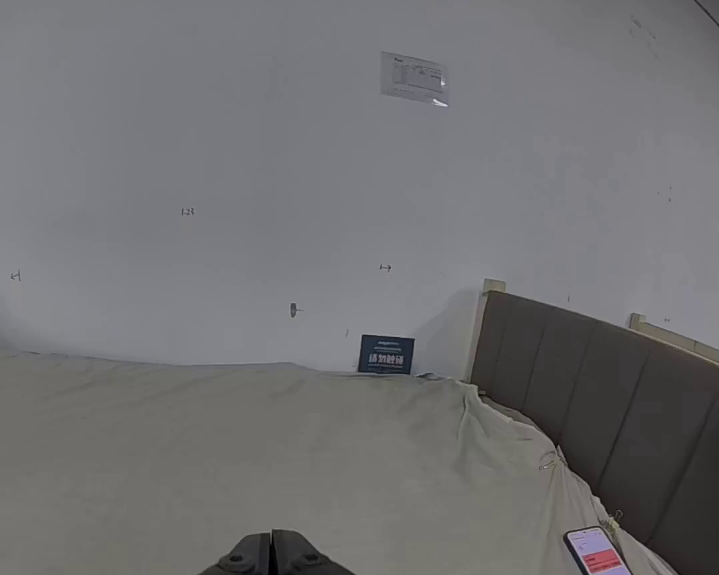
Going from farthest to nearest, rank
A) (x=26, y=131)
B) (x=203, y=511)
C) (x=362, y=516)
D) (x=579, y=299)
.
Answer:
(x=579, y=299) → (x=26, y=131) → (x=362, y=516) → (x=203, y=511)

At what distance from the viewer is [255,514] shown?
428 mm

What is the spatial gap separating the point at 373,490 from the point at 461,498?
0.473ft

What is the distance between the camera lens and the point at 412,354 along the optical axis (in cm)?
123.7

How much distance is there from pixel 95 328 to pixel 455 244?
1.204 m

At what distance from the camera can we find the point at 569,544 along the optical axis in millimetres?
424

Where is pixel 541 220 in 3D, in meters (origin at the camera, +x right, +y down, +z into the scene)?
(0.655, -0.260, 1.289)

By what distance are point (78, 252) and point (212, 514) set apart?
39.61 inches

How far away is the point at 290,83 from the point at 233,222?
47.9 cm

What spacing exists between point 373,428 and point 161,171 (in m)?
0.950

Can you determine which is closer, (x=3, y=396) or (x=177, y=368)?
(x=3, y=396)

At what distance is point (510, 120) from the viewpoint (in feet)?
4.054

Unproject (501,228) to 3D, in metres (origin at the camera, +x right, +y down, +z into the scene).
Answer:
(0.485, -0.212, 1.260)

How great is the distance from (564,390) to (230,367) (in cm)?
87.7

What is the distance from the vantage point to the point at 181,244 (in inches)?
41.69

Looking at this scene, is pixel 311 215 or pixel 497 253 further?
pixel 497 253

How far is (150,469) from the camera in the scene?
47.3cm

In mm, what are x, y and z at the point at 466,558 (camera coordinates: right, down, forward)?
(159, 336, 397)

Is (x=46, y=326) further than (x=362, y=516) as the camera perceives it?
Yes

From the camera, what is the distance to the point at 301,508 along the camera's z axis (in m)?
0.458

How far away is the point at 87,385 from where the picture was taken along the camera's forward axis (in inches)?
28.88

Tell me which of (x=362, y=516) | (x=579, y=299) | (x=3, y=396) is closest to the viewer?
(x=362, y=516)

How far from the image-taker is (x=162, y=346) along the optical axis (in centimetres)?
106.7
